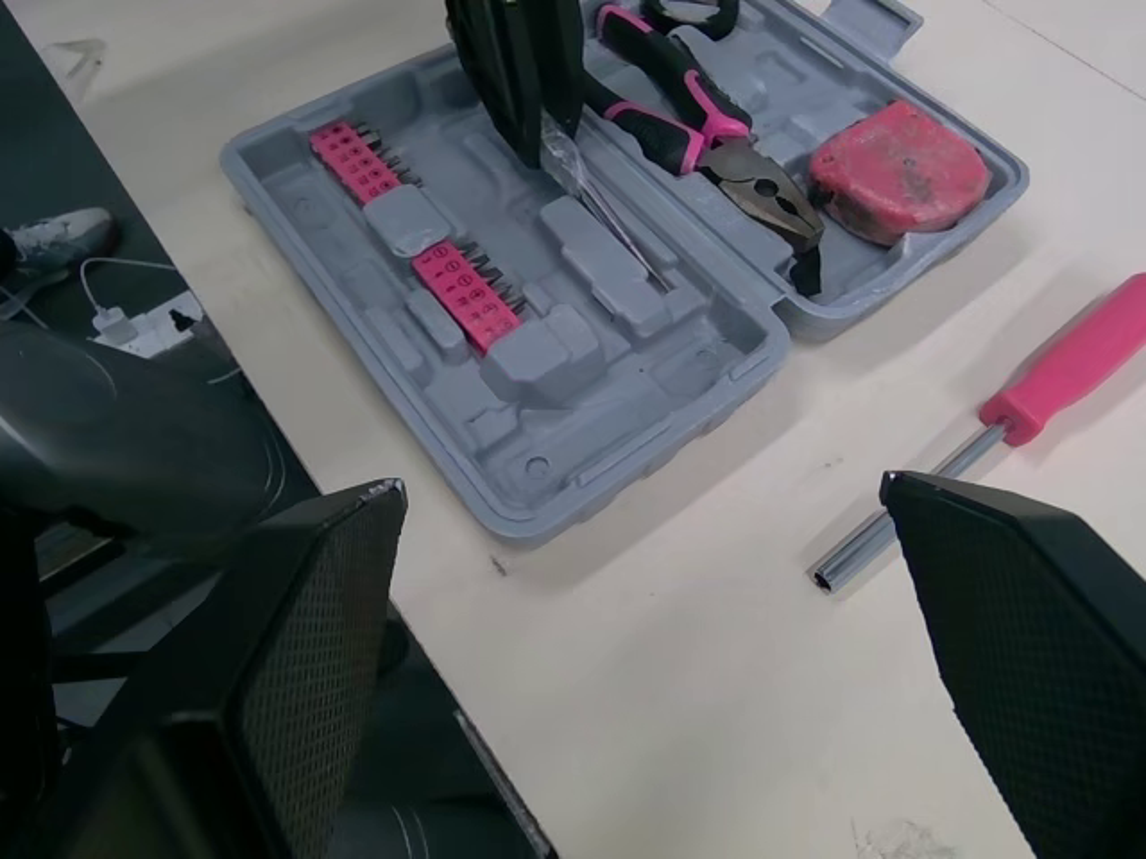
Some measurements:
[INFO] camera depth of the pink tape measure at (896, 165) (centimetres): 27
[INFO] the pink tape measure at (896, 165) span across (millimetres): 59
